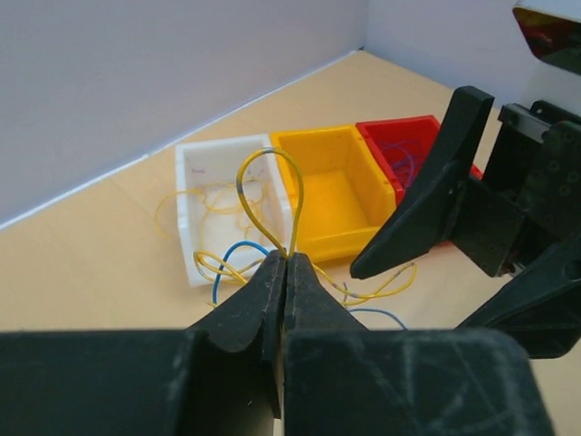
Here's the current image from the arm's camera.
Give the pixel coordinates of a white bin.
(x=189, y=204)
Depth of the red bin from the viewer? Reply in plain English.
56.0 cm from the camera.
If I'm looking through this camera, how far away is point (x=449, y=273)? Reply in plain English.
It's 46.7 cm away.
